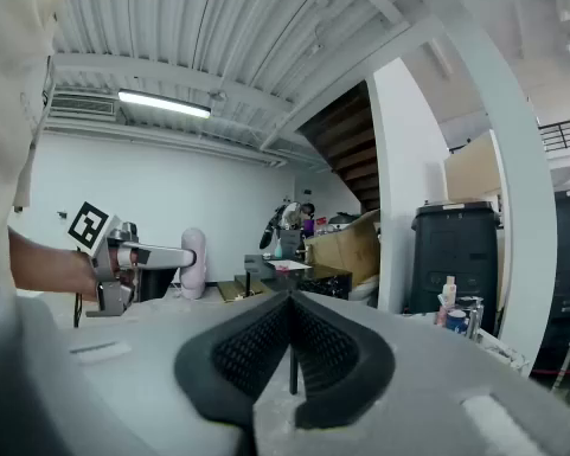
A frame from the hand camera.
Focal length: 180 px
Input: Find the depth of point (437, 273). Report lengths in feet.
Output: 3.0 feet
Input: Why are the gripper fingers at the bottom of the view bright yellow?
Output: The gripper fingers are actually black, not bright yellow.
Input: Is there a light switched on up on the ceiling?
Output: Yes, it's on.
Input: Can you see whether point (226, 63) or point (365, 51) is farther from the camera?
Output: Point (226, 63)
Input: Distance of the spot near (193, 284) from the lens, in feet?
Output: 0.8 feet
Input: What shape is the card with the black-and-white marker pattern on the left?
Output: The marker card is square.
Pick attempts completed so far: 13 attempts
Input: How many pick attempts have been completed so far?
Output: So far, 13 attempts have been completed.
